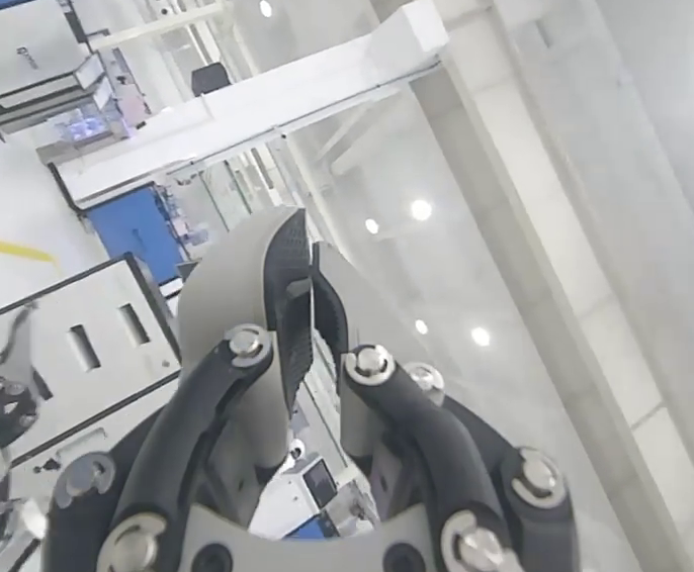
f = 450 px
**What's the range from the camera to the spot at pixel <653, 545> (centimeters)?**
422.5 cm

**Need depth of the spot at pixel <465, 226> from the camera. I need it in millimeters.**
4074 mm

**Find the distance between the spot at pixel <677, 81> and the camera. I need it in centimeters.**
267.5 cm

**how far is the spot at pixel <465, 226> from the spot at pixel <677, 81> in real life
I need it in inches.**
69.9 in

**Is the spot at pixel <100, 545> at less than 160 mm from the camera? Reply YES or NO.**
YES

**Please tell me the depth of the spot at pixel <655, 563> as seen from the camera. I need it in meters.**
4.283 m

